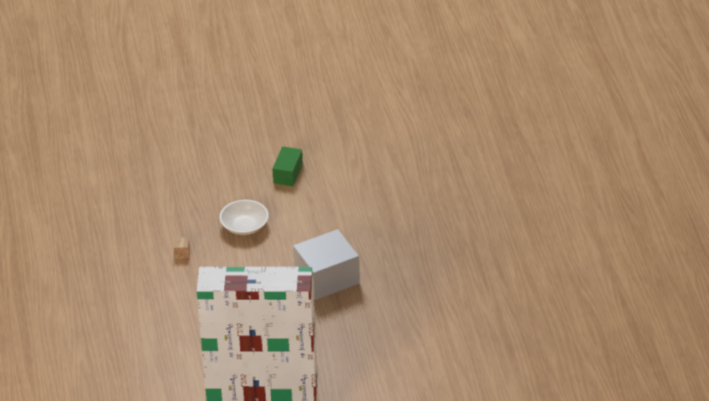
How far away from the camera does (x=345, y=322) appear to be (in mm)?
4548

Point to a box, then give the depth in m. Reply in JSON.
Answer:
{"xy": [328, 262], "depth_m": 4.566}

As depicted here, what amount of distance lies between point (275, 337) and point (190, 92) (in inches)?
36.39

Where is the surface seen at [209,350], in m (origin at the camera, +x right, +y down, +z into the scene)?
(-0.229, 0.237, 4.246)

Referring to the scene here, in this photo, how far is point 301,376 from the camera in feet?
14.036

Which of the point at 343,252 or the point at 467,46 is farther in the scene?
the point at 467,46

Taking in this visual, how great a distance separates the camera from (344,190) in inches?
189.18

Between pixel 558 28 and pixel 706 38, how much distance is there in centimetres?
28.0

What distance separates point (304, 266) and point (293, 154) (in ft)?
1.033

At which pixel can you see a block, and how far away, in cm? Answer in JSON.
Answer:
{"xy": [288, 166], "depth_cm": 480.3}

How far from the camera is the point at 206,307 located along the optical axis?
4.185m

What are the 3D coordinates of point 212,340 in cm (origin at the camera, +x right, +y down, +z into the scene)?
(-22.3, 22.1, 423.1)

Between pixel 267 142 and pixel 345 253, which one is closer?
pixel 345 253

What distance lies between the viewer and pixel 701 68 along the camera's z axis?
503.9 centimetres

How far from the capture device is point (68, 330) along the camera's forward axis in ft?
14.932

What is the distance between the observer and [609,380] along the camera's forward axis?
4.428 m

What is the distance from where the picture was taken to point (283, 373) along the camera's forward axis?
4276 millimetres

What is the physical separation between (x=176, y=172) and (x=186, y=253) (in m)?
0.232

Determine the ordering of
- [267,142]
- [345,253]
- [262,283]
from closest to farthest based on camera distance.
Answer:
1. [262,283]
2. [345,253]
3. [267,142]
